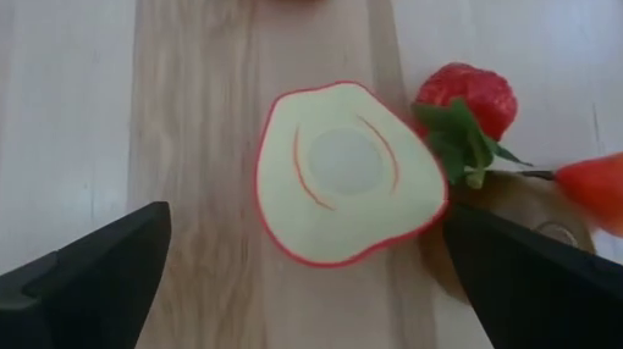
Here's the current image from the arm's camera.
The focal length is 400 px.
1. Along the horizontal axis, is the end effector right of the halved apple?
no
2. Does the hand show up to the right of the orange-red fruit at (613,183) in the frame?
no
